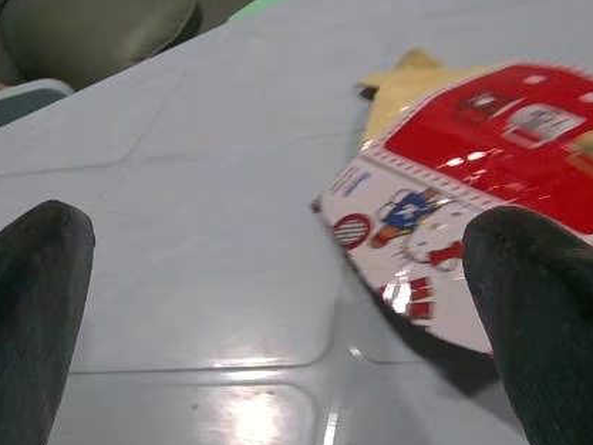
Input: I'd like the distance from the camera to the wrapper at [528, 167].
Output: Around 0.184 m
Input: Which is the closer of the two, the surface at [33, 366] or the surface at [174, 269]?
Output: The surface at [33, 366]
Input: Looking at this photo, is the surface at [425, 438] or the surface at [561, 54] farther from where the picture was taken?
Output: The surface at [561, 54]
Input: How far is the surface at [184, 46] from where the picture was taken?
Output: Around 0.351 m
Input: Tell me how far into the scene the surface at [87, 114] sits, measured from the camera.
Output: Around 0.303 m
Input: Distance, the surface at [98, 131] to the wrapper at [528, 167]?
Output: Around 0.203 m
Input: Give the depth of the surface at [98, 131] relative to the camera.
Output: Around 0.286 m
